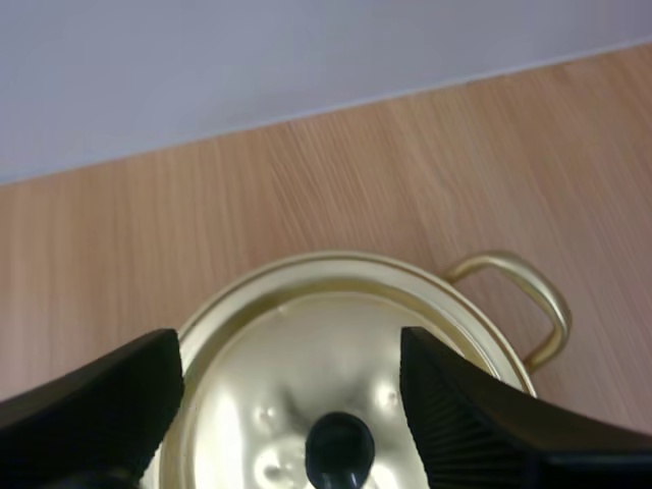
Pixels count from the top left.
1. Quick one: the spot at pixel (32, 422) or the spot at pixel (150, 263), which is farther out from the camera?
spot at pixel (150, 263)
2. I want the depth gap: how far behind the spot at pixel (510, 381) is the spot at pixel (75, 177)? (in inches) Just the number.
5.0
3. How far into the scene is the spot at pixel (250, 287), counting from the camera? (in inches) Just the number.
7.1
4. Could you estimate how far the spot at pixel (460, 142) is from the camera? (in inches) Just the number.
11.1
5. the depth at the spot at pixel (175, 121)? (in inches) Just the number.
10.6
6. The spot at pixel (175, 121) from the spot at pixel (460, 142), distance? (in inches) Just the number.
7.8
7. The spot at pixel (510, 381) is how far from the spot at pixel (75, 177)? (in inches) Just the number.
12.1
